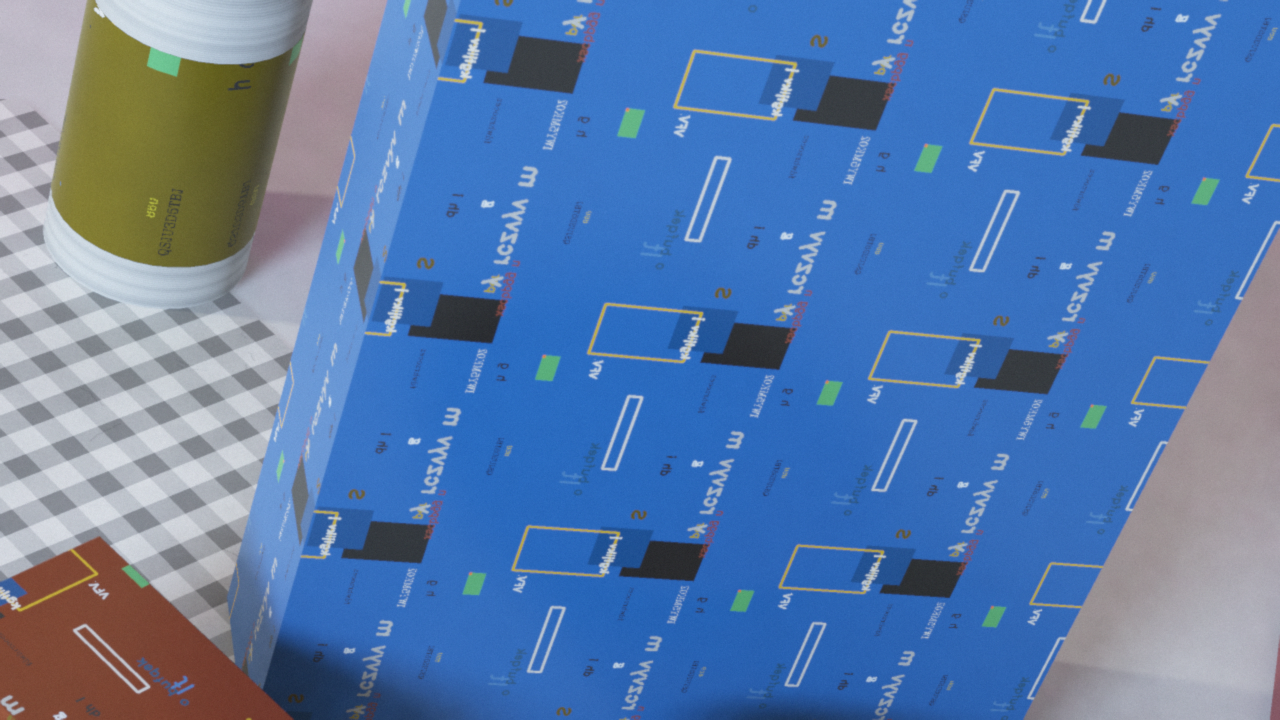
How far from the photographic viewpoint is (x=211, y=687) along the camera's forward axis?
635mm

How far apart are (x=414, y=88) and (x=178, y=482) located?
20.3 centimetres

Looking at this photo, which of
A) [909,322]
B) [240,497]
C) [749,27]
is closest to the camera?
[749,27]

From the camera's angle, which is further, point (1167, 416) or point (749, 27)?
point (1167, 416)

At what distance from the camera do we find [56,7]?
35.85 inches

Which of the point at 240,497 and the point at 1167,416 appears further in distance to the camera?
the point at 240,497

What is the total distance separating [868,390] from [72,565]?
7.21 inches

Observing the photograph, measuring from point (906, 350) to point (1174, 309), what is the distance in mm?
63

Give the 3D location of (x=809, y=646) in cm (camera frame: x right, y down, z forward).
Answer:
(4.1, 7.0, 70.9)

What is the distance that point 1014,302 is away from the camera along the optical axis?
64.6 centimetres

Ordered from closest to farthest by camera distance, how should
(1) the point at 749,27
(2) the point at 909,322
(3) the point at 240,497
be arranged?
(1) the point at 749,27
(2) the point at 909,322
(3) the point at 240,497

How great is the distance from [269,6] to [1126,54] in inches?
9.92

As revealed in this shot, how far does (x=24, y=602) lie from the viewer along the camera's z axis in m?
0.64

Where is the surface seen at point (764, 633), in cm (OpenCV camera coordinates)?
(3.0, 6.6, 70.3)

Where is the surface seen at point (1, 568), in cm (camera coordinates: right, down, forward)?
(-15.8, 5.2, 71.8)

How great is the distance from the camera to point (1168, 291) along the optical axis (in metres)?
0.65

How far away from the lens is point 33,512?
2.416 ft

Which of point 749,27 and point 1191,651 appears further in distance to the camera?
point 1191,651

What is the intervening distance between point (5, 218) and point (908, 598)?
0.29 meters

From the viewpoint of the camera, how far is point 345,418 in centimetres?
63.0

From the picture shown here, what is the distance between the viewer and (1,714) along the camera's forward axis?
24.15 inches

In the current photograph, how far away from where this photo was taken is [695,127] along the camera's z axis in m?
0.60
